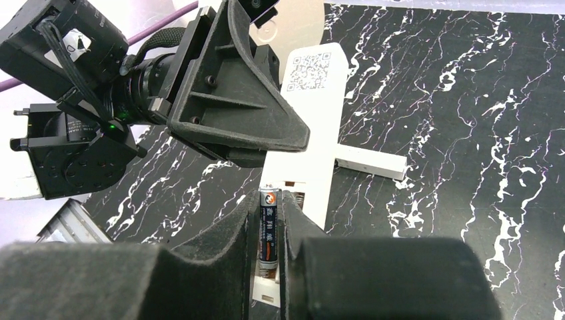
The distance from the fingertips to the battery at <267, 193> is 1 cm.
